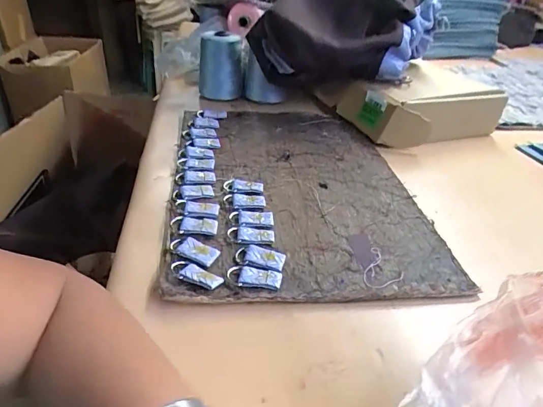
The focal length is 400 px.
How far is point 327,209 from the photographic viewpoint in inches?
18.48

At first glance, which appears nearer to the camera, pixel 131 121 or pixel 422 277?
pixel 422 277

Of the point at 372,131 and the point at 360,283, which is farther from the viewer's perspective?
the point at 372,131

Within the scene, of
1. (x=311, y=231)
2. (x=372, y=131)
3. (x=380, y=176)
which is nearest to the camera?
(x=311, y=231)

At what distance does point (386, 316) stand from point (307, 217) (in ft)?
0.50

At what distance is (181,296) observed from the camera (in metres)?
0.34

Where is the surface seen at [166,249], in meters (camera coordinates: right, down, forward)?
(-0.104, 0.045, 0.400)

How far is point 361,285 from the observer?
1.219ft

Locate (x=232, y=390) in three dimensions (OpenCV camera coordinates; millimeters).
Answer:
(-28, 133, 286)

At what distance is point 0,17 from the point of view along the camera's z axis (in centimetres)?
186.9

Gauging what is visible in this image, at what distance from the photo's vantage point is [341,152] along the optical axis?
1.925ft

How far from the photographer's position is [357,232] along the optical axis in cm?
43.5

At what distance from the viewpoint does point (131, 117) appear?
999 mm

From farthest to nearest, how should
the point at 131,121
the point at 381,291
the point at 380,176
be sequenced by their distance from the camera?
the point at 131,121, the point at 380,176, the point at 381,291

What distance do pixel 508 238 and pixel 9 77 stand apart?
7.976ft

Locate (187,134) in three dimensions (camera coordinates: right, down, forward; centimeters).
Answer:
(-12.7, -10.5, 61.0)

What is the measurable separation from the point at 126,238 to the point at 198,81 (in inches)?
18.97

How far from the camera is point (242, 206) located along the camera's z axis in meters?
0.46

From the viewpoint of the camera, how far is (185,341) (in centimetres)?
32.1

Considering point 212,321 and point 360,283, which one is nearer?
point 212,321

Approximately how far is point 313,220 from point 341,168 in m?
0.13

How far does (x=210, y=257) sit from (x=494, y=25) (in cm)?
113.2

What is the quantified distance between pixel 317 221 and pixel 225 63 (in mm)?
368
